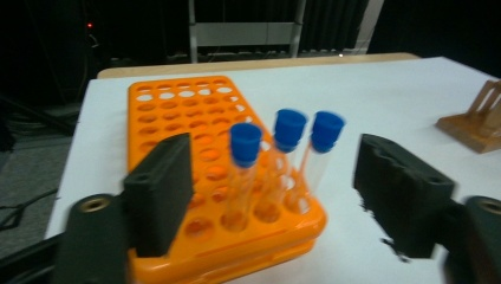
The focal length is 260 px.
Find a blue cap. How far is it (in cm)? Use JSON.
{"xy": [246, 133], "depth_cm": 12.3}
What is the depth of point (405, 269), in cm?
19.6
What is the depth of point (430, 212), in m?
0.07
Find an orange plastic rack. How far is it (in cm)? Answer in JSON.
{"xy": [195, 105], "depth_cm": 27.1}
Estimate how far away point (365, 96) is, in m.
0.44
